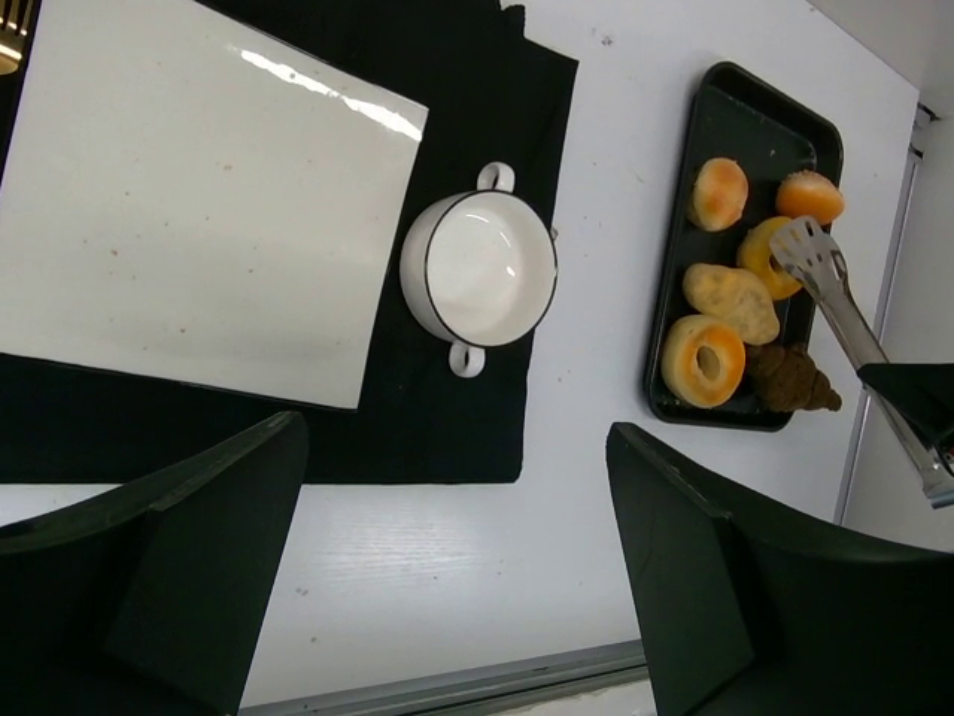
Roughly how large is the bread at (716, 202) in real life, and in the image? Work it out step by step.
Actual size ≈ 6.8 cm
Endpoints: (707, 231), (731, 160)
Size in the image = sqrt((731 - 707)^2 + (231 - 160)^2) = 75 px
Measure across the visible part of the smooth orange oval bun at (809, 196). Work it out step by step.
Actual size ≈ 6.9 cm
Endpoints: (780, 189), (843, 204)
Size in the image = sqrt((843 - 780)^2 + (204 - 189)^2) = 65 px
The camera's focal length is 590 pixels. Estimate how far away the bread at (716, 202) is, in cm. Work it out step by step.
Depth = focal length * actual size / size in the image = 590 * 6.8 / 75 = 53.5 cm
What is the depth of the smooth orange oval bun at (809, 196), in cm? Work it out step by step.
Depth = focal length * actual size / size in the image = 590 * 6.9 / 65 = 62.6 cm
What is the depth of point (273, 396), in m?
0.37
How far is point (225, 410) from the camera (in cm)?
36.5
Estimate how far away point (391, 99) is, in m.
0.39
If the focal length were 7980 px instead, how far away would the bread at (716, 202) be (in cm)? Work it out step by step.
Depth = focal length * actual size / size in the image = 7980 * 6.8 / 75 = 723.5 cm
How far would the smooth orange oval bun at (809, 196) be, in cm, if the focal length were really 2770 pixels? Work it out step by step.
Depth = focal length * actual size / size in the image = 2770 * 6.9 / 65 = 294.0 cm
